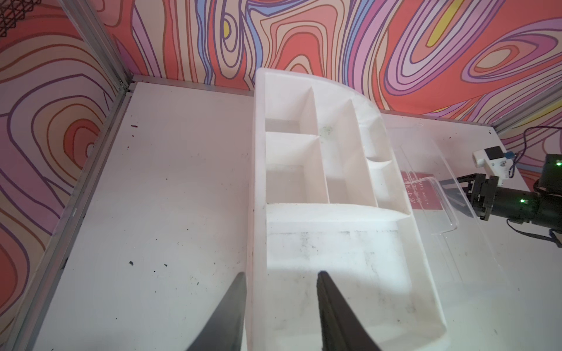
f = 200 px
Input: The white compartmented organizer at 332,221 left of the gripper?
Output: no
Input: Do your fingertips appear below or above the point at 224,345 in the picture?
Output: above
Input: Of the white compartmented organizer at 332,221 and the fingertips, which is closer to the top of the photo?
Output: the white compartmented organizer at 332,221
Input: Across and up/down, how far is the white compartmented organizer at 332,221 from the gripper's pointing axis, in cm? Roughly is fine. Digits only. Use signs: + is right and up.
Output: 5, -5
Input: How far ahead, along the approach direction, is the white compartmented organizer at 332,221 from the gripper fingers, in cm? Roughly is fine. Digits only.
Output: 10
